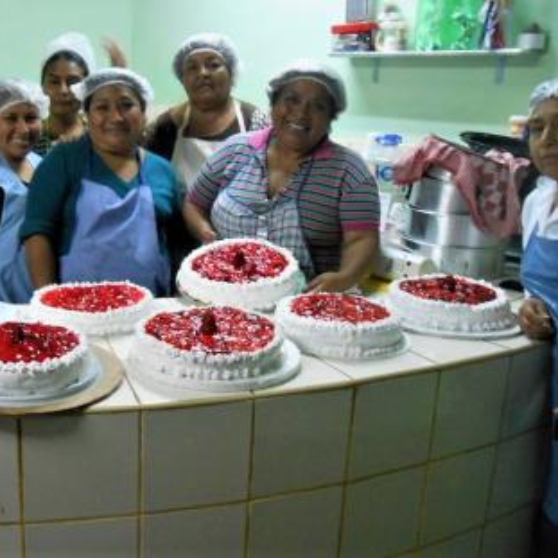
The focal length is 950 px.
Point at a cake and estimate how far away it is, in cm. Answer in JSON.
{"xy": [207, 348], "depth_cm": 204.6}
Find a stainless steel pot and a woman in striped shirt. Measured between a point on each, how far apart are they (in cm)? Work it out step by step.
Stainless steel pot: pixel (462, 259), depth: about 287.5 cm
Woman in striped shirt: pixel (293, 183), depth: about 268.5 cm
Gap in the image plane: about 57.2 cm
Depth gap = 287.5 - 268.5 = 19.0 cm
Straight-line distance = sqrt(gap in the image plane^2 + depth gap^2) = sqrt(57.2^2 + 19.0^2) = 60.3 cm
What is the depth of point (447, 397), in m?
2.170
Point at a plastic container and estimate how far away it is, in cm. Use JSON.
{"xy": [384, 160], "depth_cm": 346.5}
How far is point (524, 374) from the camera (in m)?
2.273
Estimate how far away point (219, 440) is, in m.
1.997
